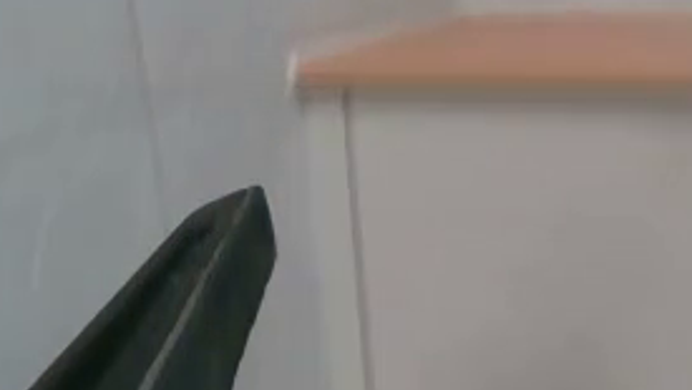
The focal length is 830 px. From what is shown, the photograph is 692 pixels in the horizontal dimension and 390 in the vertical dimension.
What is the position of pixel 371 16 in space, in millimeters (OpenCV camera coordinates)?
(28, -175, 835)

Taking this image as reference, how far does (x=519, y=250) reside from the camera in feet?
2.104

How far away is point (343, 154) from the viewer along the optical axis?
2.174ft

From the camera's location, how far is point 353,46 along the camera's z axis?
2.559 feet

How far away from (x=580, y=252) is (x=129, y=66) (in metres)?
0.344

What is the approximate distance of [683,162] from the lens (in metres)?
0.583

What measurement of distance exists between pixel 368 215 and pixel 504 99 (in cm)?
14.5

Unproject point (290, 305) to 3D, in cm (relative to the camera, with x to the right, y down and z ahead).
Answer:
(-4.3, 9.1, 69.2)

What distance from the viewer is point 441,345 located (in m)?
0.685

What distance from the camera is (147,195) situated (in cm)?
53.0

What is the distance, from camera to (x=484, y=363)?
67.9 centimetres

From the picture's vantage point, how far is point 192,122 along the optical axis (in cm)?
57.0

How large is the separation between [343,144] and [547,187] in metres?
0.162

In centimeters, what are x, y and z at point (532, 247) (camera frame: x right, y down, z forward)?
(14.6, 4.1, 63.7)

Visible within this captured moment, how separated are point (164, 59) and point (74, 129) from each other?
85 mm

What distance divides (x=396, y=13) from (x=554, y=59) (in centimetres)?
31.3

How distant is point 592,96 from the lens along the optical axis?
1.937 feet

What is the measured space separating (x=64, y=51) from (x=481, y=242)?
32.6 cm
